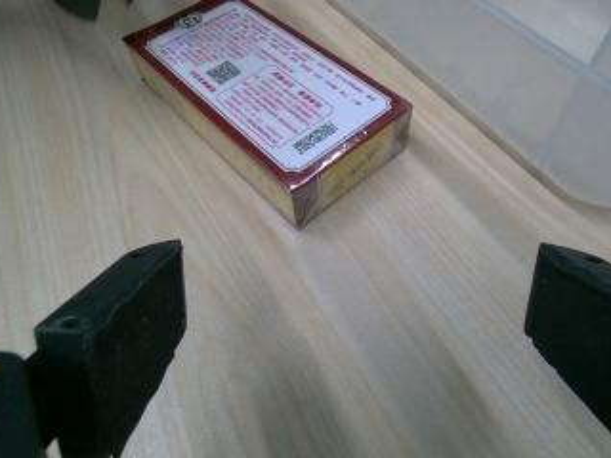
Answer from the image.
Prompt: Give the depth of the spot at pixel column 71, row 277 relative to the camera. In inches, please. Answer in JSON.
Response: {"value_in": 5.8}

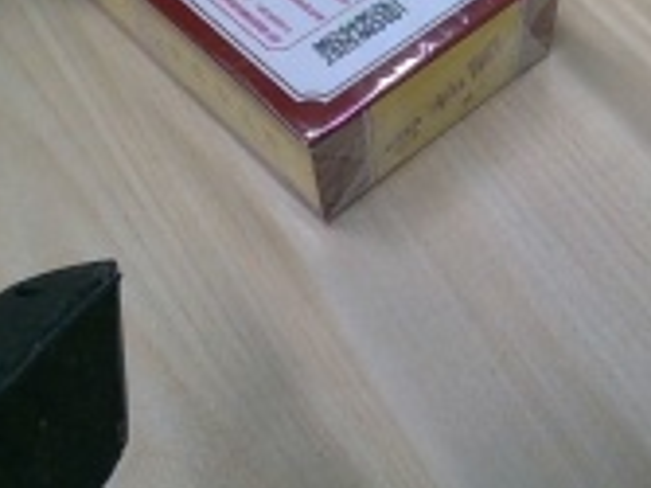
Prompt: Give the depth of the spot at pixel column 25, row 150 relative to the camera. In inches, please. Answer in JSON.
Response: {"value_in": 6.5}

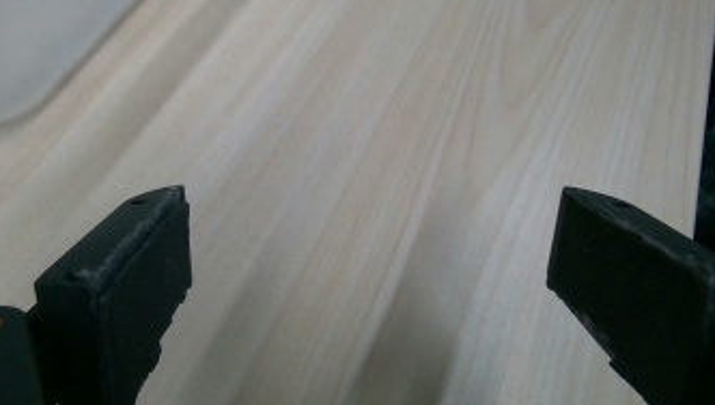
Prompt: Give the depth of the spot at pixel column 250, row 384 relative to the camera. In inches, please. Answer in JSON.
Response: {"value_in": 4.6}

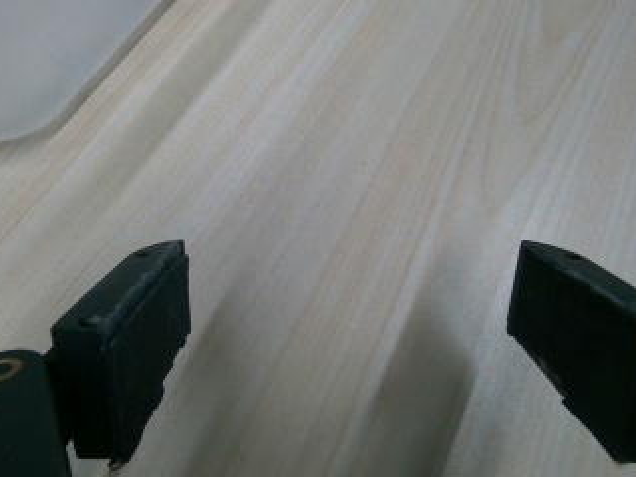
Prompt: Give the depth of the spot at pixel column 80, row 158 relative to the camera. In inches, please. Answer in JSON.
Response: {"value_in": 5.1}

